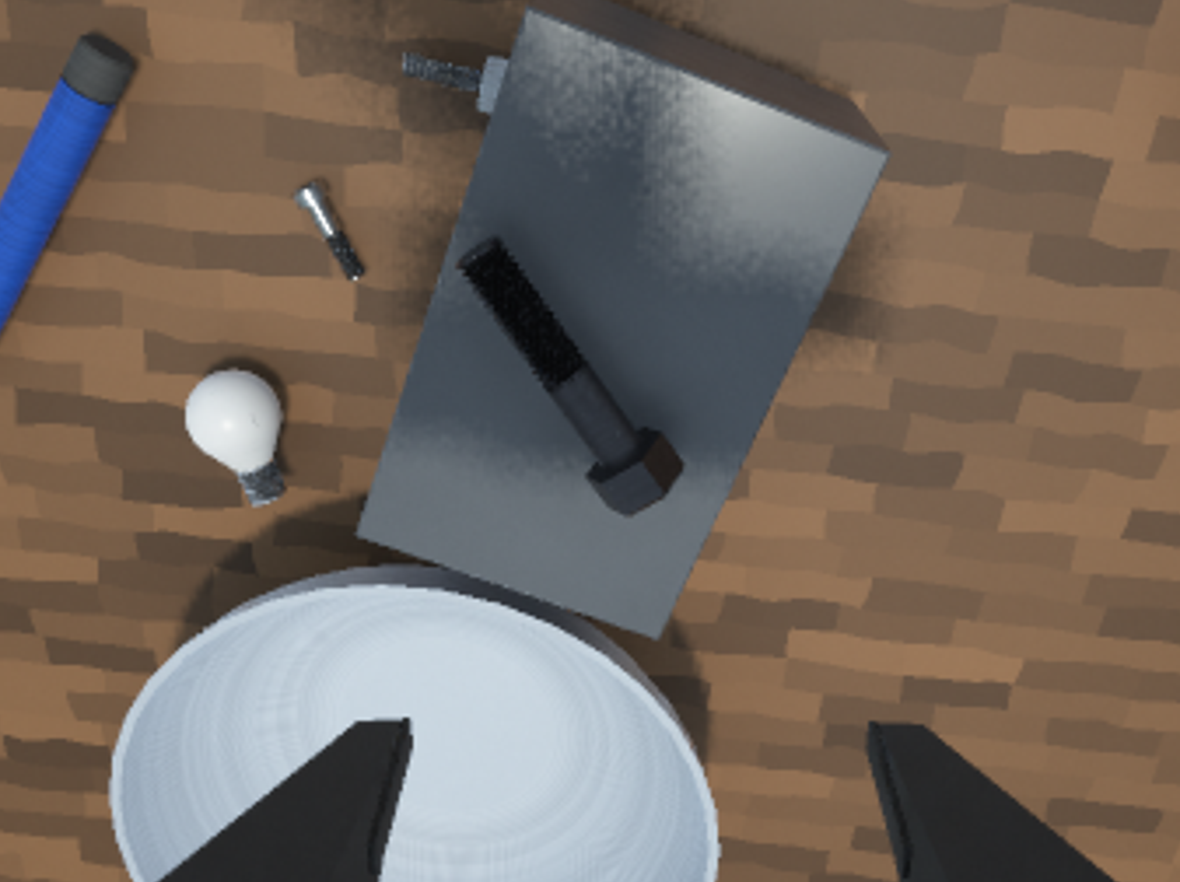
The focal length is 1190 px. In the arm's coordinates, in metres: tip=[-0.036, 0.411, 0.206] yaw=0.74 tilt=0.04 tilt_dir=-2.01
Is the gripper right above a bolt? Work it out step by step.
Bolt: at (575, 386)
Spot straight below the gripper: (658, 381)
Error right in the image ~ -0.018 m
Error up in the image ~ 0.004 m
Image right, in the arm's axes = (cos(yaw), sin(yaw)) = (cos(0.74), sin(0.74)) = (0.738, 0.674)
Image up, in the arm's axes = (-sin(yaw), cos(yaw)) = (-0.674, 0.738)
Move = error right * image right + error up * image up = -0.018 * (0.738, 0.674) + 0.004 * (-0.674, 0.738) = (-0.016, -0.009) m
New position = tip + move = (-0.036, 0.411) + (-0.016, -0.009) = (-0.052, 0.402) m
Distance to move = sqrt((-0.016)**2 + (-0.009)**2) = 0.018 m
Lined up (within 0.02 m)? 0.018 < 0.02, so yes
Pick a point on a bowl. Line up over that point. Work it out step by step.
Bowl: at (495, 813)
Spot straight below the gripper: (658, 381)
Error right in the image ~ -0.057 m
Error up in the image ~ -0.193 m
Image right, in the arm's axes = (cos(yaw), sin(yaw)) = (cos(0.74), sin(0.74)) = (0.738, 0.674)
Image up, in the arm's axes = (-sin(yaw), cos(yaw)) = (-0.674, 0.738)
Move = error right * image right + error up * image up = -0.057 * (0.738, 0.674) + (-0.193) * (-0.674, 0.738) = (0.088, -0.181) m
New position = tip + move = (-0.036, 0.411) + (0.088, -0.181) = (0.052, 0.230) m
Distance to move = sqrt(0.088**2 + (-0.181)**2) = 0.201 m
Lined up before moving (within 0.02 m)? 0.201 >= 0.02, so no
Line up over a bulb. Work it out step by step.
Bulb: at (239, 428)
Spot straight below the gripper: (658, 381)
Error right in the image ~ -0.119 m
Error up in the image ~ -0.035 m
Image right, in the arm's axes = (cos(yaw), sin(yaw)) = (cos(0.74), sin(0.74)) = (0.738, 0.674)
Image up, in the arm's axes = (-sin(yaw), cos(yaw)) = (-0.674, 0.738)
Move = error right * image right + error up * image up = -0.119 * (0.738, 0.674) + (-0.035) * (-0.674, 0.738) = (-0.064, -0.106) m
New position = tip + move = (-0.036, 0.411) + (-0.064, -0.106) = (-0.100, 0.305) m
Distance to move = sqrt((-0.064)**2 + (-0.106)**2) = 0.124 m
Lined up before moving (within 0.02 m)? 0.124 >= 0.02, so no
